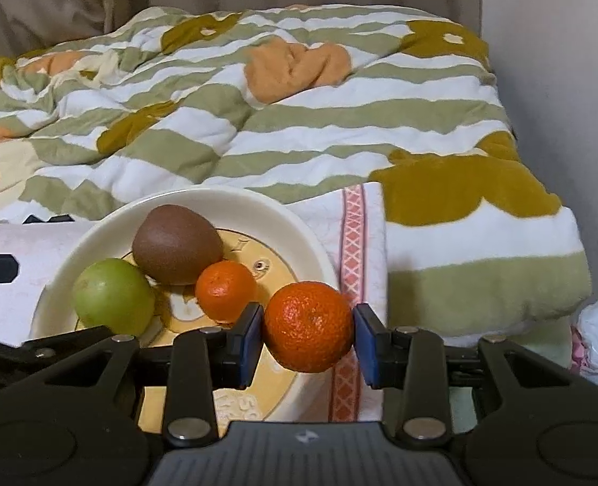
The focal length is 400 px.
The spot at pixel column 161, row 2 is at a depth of 1.142 m.
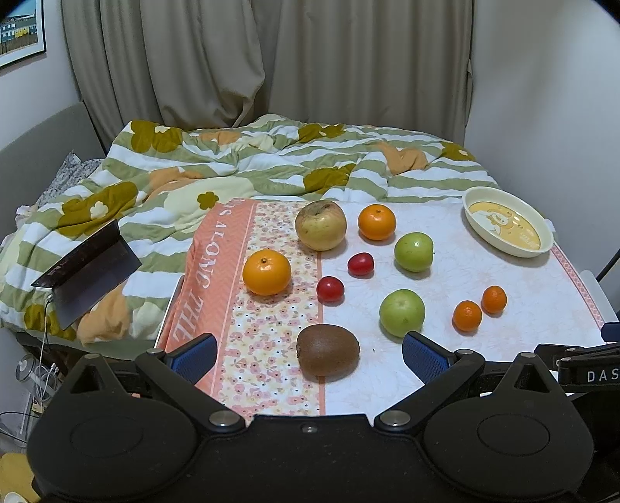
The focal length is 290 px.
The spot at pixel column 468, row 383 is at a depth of 0.078 m.
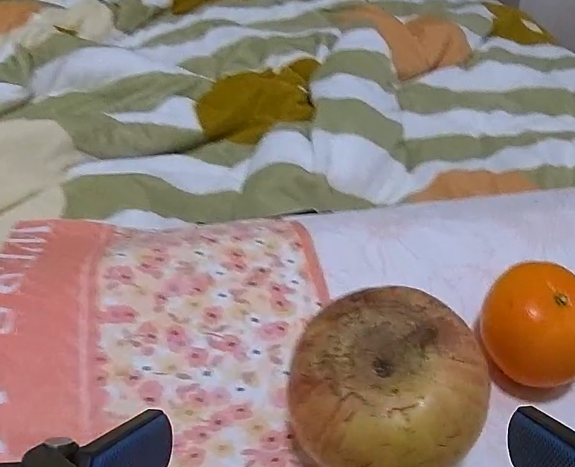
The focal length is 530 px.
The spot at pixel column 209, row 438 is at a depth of 0.194 m.
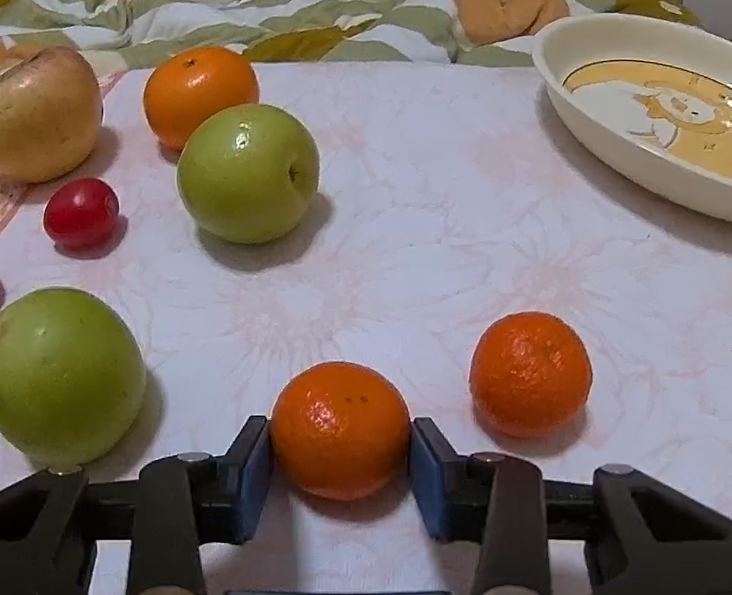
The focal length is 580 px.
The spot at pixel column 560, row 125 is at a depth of 0.289 m.
